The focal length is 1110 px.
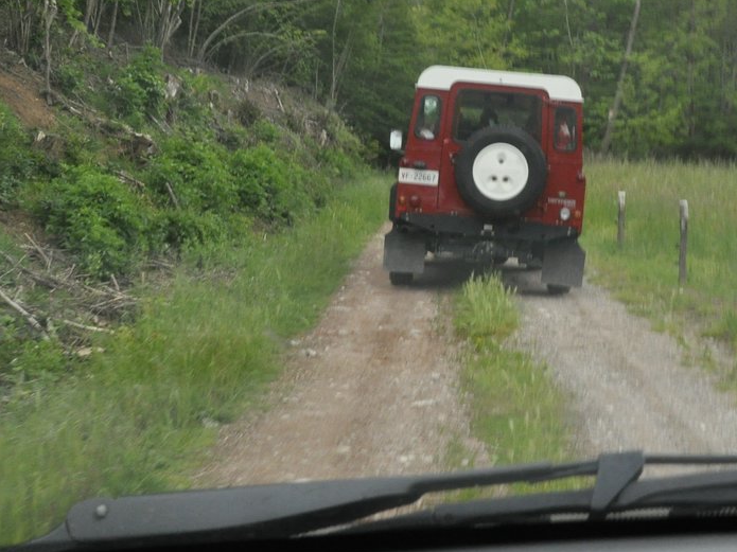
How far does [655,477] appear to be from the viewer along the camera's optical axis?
7.33 feet

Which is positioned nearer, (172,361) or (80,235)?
(172,361)

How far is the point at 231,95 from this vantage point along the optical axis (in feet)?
36.5

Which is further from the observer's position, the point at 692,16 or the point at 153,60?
the point at 153,60

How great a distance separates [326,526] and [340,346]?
4.49 m

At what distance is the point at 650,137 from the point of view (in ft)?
24.8

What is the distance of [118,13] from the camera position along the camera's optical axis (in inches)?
441

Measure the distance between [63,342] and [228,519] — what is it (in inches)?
170

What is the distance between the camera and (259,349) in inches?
232

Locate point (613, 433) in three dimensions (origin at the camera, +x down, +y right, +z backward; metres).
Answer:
(0.63, 0.98, -4.43)

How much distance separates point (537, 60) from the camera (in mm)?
7266

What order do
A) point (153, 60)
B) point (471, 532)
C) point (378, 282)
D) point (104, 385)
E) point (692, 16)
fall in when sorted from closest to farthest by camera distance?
point (471, 532) < point (104, 385) < point (692, 16) < point (378, 282) < point (153, 60)

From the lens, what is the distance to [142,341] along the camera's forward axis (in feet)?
19.6

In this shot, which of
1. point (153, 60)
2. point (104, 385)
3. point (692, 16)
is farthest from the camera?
point (153, 60)

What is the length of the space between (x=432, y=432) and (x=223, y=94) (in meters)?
7.39

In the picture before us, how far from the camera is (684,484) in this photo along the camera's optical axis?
2201mm

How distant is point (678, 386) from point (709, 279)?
123 inches

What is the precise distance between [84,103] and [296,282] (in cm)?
421

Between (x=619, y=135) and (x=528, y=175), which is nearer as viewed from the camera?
(x=619, y=135)

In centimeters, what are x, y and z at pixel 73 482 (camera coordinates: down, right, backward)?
(61, -87, -342)

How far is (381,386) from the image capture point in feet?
18.6

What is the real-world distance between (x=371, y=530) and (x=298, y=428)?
2517 mm

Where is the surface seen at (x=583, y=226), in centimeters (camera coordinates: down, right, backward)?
(-45, 195, -996)
